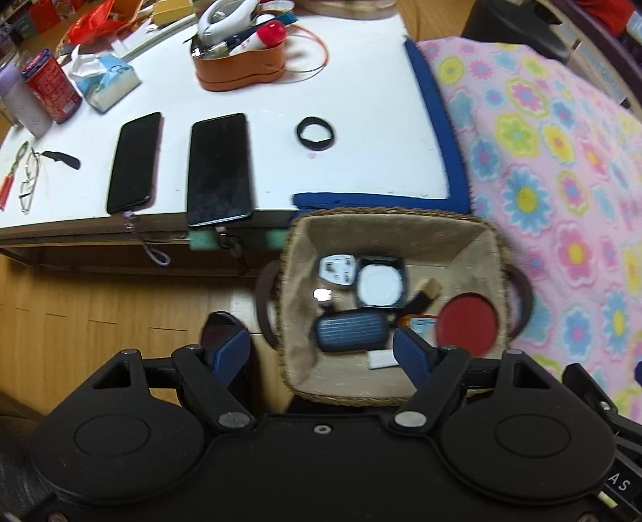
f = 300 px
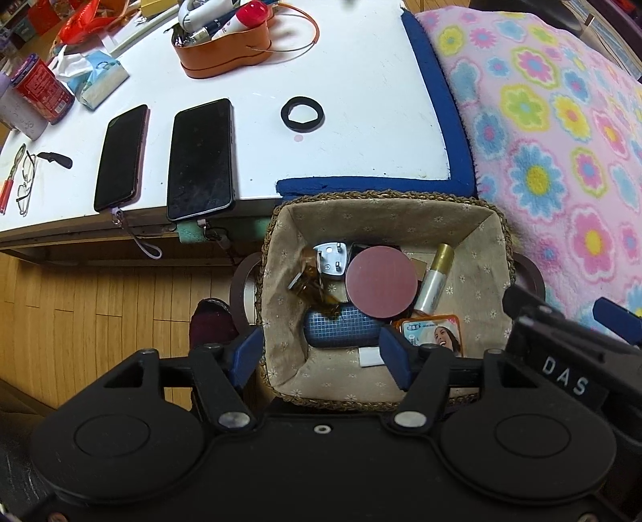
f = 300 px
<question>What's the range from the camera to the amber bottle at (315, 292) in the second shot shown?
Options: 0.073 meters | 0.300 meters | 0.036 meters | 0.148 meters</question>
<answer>0.300 meters</answer>
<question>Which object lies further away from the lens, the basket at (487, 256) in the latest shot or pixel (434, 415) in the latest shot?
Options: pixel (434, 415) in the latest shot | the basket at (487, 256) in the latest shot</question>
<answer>the basket at (487, 256) in the latest shot</answer>
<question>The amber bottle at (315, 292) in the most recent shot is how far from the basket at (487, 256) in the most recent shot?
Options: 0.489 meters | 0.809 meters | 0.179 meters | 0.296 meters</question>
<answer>0.179 meters</answer>
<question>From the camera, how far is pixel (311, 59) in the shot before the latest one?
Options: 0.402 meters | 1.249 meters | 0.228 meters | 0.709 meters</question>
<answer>0.402 meters</answer>
